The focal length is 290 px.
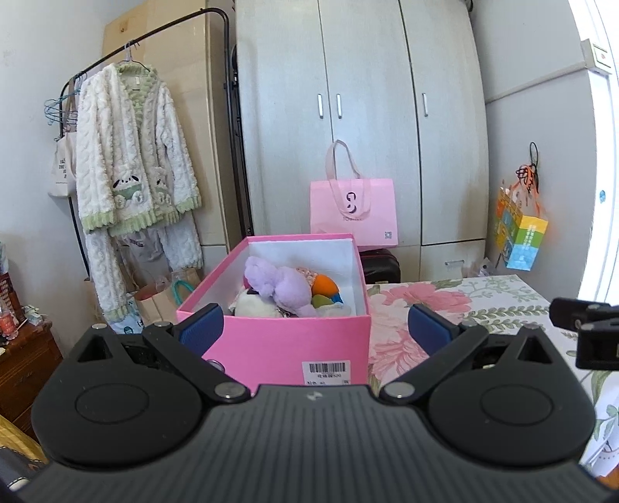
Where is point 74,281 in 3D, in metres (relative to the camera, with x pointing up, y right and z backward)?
(-0.221, -1.240, -1.114)

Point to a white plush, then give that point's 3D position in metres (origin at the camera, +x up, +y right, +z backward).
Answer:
[255, 306], at (-0.088, -0.075, -0.370)

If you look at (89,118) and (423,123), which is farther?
(423,123)

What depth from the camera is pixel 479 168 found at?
1.092 m

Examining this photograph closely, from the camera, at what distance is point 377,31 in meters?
0.935

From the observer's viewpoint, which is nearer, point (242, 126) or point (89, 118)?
point (89, 118)

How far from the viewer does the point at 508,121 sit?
90.9 centimetres

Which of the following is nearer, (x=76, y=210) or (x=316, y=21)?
(x=316, y=21)

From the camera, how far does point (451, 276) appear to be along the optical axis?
1238 millimetres

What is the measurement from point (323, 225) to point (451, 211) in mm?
581

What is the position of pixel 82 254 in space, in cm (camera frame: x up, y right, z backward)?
(-8.2, -120.6, -115.8)

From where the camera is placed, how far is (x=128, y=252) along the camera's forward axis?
133.5cm

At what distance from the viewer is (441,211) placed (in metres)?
1.150

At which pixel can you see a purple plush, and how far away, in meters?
[282, 286], 0.375 meters

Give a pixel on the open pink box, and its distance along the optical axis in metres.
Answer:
[294, 341], 0.268 metres

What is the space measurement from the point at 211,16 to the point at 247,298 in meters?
1.407

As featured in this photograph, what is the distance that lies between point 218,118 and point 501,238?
4.217 ft

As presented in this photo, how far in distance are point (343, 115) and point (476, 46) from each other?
78.6 cm

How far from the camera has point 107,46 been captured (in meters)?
1.076

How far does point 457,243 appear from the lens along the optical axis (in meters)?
1.192
